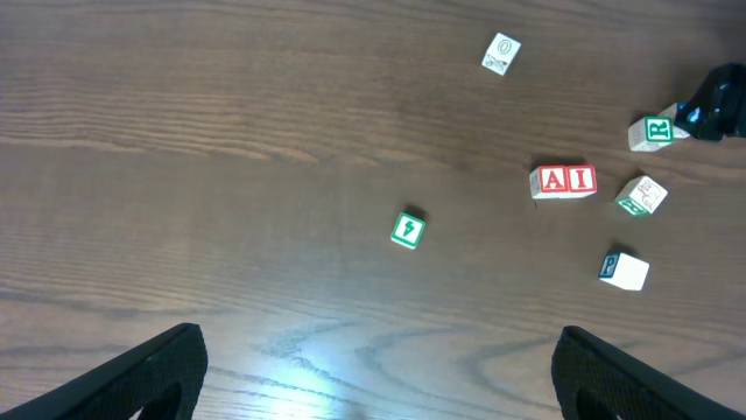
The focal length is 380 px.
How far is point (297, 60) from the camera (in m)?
0.479
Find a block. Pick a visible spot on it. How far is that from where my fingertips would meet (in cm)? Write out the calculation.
Where the fingertips would meet: pixel (371, 344), depth ≈ 9.5 cm
Block: pixel (623, 273), depth ≈ 38.7 cm
Forward = object depth − fingertip depth = 38.7 − 9.5 = 29.2 cm
Right of the fingertips ≈ 25.6 cm
Down from the fingertips ≈ 3.2 cm
Distance = √(forward² + right² + down²) = √(29.2² + 25.6² + 3.2²) = 39.0 cm
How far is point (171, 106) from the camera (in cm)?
47.8
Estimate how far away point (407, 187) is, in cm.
44.4
